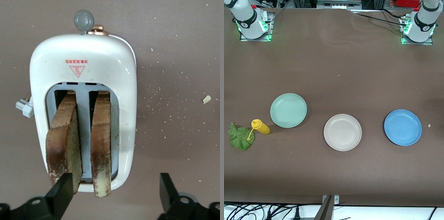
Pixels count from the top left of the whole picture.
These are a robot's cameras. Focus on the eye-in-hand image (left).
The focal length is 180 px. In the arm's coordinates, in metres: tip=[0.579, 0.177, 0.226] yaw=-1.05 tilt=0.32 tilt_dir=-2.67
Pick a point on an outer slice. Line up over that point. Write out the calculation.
Outer slice: pixel (64, 142)
Spot straight below the gripper: (120, 139)
Gap right in the image ~ -0.051 m
Gap up in the image ~ 0.027 m
Image right, in the arm's axes = (cos(yaw), sin(yaw)) = (cos(-1.05), sin(-1.05)) = (0.498, -0.867)
Image up, in the arm's axes = (-sin(yaw), cos(yaw)) = (0.867, 0.498)
Move = gap right * image right + gap up * image up = -0.051 * (0.498, -0.867) + 0.027 * (0.867, 0.498) = (-0.002, 0.058) m
Goal = tip + move = (0.579, 0.177) + (-0.002, 0.058) = (0.577, 0.235) m
Length of the move = sqrt((-0.002)**2 + 0.058**2) = 0.058 m
Lined up before moving (within 0.02 m)? 0.058 >= 0.02, so no
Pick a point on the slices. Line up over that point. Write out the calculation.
Slices: pixel (101, 137)
Spot straight below the gripper: (120, 139)
Gap right in the image ~ -0.015 m
Gap up in the image ~ 0.033 m
Image right, in the arm's axes = (cos(yaw), sin(yaw)) = (cos(-1.05), sin(-1.05)) = (0.498, -0.867)
Image up, in the arm's axes = (-sin(yaw), cos(yaw)) = (0.867, 0.498)
Move = gap right * image right + gap up * image up = -0.015 * (0.498, -0.867) + 0.033 * (0.867, 0.498) = (0.021, 0.029) m
Goal = tip + move = (0.579, 0.177) + (0.021, 0.029) = (0.600, 0.206) m
Length of the move = sqrt(0.021**2 + 0.029**2) = 0.036 m
Lined up before moving (within 0.02 m)? 0.036 >= 0.02, so no
